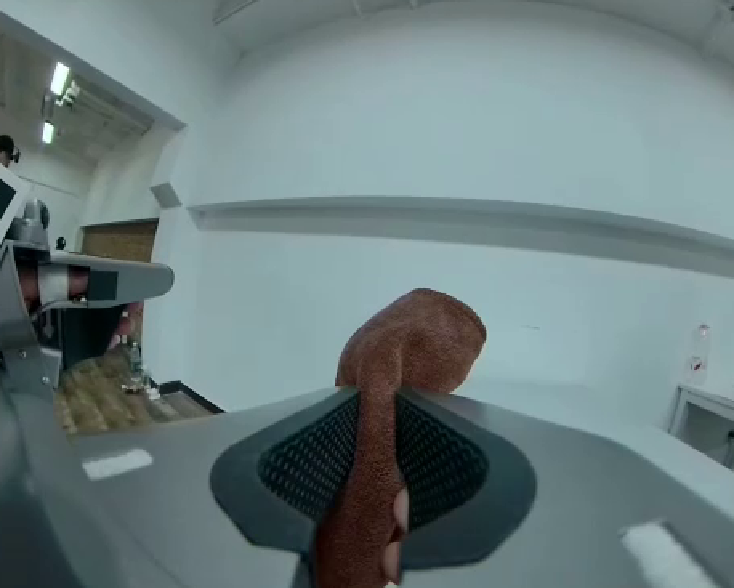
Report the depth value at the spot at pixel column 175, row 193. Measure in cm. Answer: ~137.1 cm
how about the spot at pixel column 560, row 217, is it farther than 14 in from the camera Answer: Yes
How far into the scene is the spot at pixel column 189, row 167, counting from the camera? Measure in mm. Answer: ~1406 mm
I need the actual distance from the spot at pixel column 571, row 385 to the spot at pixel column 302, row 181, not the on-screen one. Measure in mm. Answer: ~1538 mm
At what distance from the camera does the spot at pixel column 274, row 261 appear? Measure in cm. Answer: ~130.9 cm
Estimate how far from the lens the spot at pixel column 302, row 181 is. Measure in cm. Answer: ~111.0 cm
